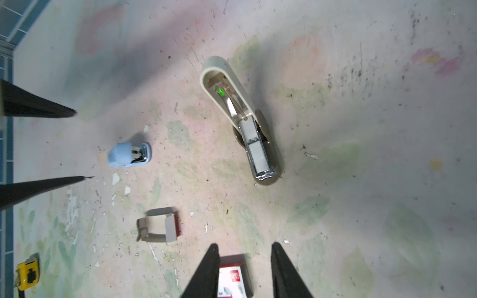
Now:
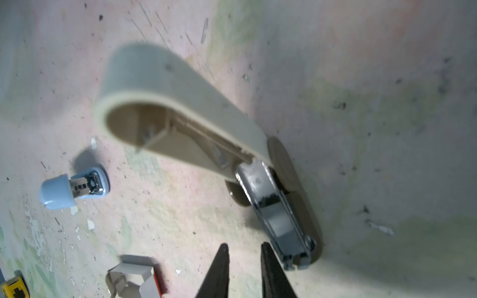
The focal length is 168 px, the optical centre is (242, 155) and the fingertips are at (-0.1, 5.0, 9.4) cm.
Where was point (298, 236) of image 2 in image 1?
[266, 161]
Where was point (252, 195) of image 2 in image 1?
[245, 138]
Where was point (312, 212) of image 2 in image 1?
[278, 152]
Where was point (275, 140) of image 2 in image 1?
[259, 111]
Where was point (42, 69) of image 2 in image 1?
[120, 84]
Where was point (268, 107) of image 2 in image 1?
[256, 98]
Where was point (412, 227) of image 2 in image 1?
[325, 152]
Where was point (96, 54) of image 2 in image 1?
[161, 75]
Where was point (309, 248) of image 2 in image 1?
[273, 168]
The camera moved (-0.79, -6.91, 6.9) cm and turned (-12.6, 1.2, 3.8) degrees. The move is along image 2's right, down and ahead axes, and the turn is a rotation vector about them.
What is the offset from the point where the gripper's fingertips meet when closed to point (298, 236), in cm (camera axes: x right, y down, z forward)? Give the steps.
Same point in image 1: (266, 161)
Lens distortion: small
Without the rotation = (266, 161) rotated by (12.6, -1.2, -3.8) degrees = (262, 122)
Parallax in y = 122 - 236 = -114 px
Pixels from centre = 122 - 155 = -33 px
Depth = (focal length * move down - pixels from centre * move ahead) / parallax = (168 * (-6.91) - (-33) * 6.9) / (-114) = (-1160.88 - (-227.7)) / (-114) = -933.18 / (-114) = 8.2 cm
Right of the camera: about 2.7 cm
Down from the camera: about 3.7 cm
From the fingertips = (right, down, depth) - fingertips = (2.7, 3.7, 8.2) - (-0.1, 5.0, 9.4) = (2.8, -1.3, -1.2) cm
Would closing now pinch that exact spot? maybe
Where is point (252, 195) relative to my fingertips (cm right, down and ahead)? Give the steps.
Same point in image 1: (245, 138)
Lens distortion: small
Without the rotation = (245, 138) rotated by (12.6, -1.2, -3.8) degrees = (239, 99)
Parallax in y = 99 - 195 = -96 px
Pixels from centre = 99 - 155 = -56 px
Depth = (focal length * move down - pixels from centre * move ahead) / parallax = (168 * (-6.91) - (-56) * 6.9) / (-96) = (-1160.88 - (-386.4)) / (-96) = -774.48 / (-96) = 8.1 cm
Right of the camera = (x - centre x) * depth / focal length = (252 - 242) * 8.1 / 168 = 0.5 cm
Down from the camera = (y - centre y) * depth / focal length = (195 - 155) * 8.1 / 168 = 1.9 cm
From the fingertips = (right, down, depth) - fingertips = (0.5, 1.9, 8.1) - (-0.1, 5.0, 9.4) = (0.6, -3.1, -1.3) cm
Would closing now pinch that exact spot? no
